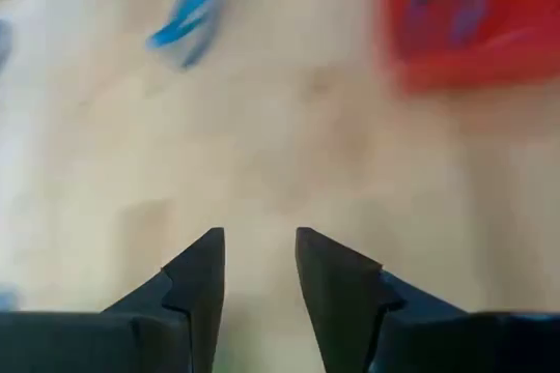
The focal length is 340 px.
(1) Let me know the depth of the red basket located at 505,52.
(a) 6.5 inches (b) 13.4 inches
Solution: a
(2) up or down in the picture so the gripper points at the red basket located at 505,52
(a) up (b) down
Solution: a
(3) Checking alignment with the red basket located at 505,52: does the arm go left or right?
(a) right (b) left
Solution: a
